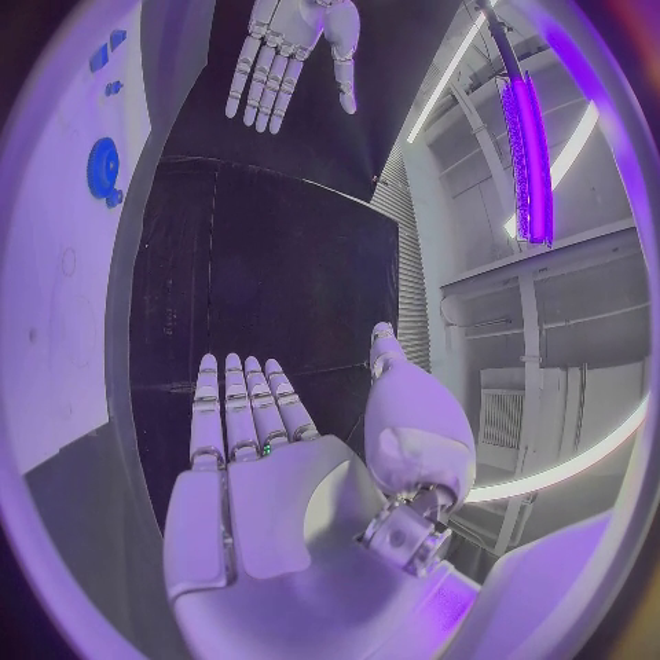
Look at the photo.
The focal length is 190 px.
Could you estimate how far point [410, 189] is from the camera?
1.514 m.
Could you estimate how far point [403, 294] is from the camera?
1.325 m.
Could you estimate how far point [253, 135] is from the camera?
0.616 m.
